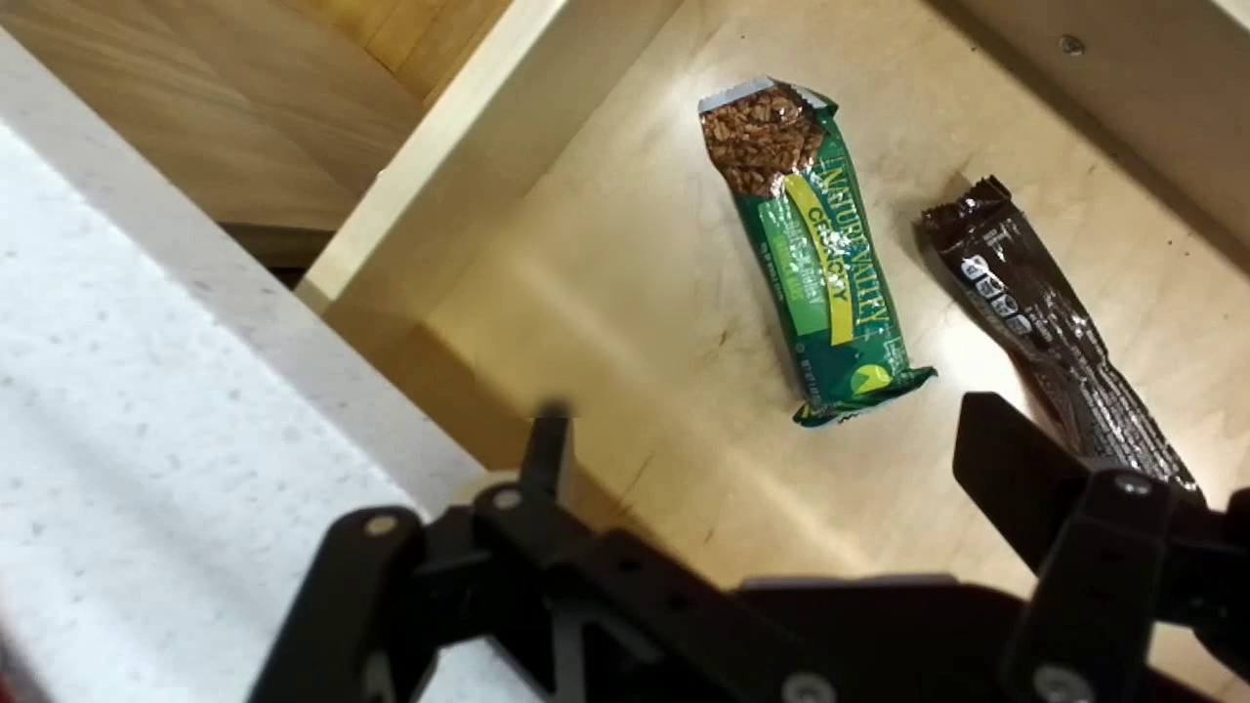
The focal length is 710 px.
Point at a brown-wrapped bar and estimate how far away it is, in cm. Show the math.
Pixel: (1021, 299)
Edge pixels: (1030, 376), (1098, 332)
Apparent size = sqrt((1098 - 1030)^2 + (376 - 332)^2) = 81 px
True size: about 3.0 cm
Distance = focal length * true size / apparent size = 710 * 3.0 / 81 = 26.3 cm
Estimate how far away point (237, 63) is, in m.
0.461
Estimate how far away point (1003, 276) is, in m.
0.252
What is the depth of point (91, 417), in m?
0.170
